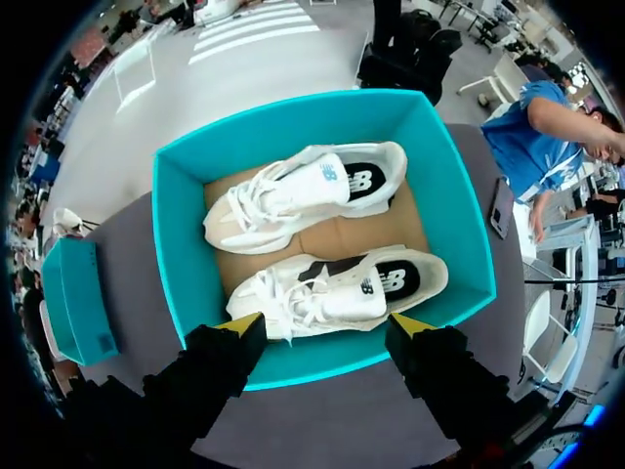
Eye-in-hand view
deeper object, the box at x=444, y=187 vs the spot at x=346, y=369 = the box at x=444, y=187
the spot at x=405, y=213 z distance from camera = 333 millimetres
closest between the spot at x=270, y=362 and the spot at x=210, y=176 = the spot at x=270, y=362
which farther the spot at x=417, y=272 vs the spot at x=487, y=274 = the spot at x=417, y=272
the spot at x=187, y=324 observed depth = 174 millimetres
